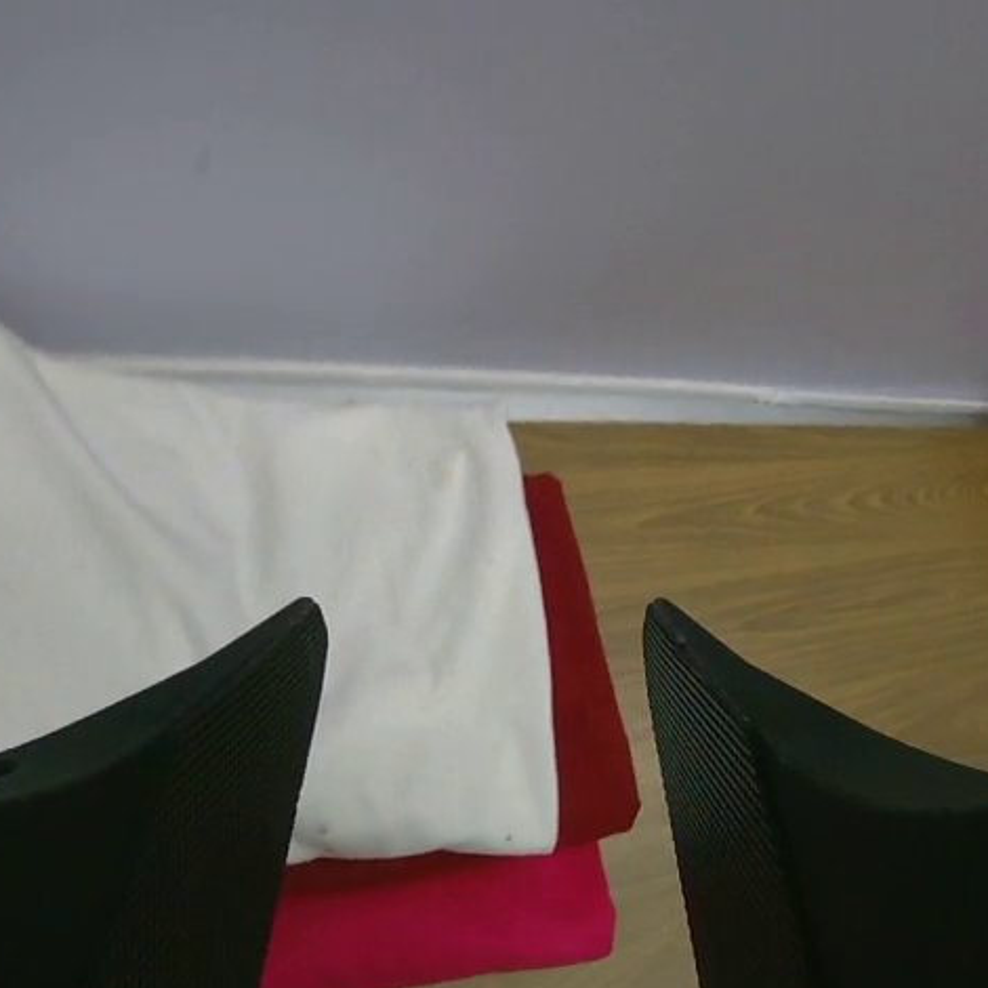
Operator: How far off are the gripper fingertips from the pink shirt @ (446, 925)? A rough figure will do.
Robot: It's 25 cm.
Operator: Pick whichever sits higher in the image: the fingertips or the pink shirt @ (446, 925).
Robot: The fingertips are higher in the image.
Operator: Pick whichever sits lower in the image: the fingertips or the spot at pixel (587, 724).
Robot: The spot at pixel (587, 724) is lower in the image.
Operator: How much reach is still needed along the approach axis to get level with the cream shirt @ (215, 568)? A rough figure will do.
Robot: Approximately 11 cm.
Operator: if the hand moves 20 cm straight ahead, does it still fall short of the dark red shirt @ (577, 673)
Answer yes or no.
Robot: no
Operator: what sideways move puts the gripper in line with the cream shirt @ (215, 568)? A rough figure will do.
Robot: 11 cm to the left to line up with the cream shirt @ (215, 568).
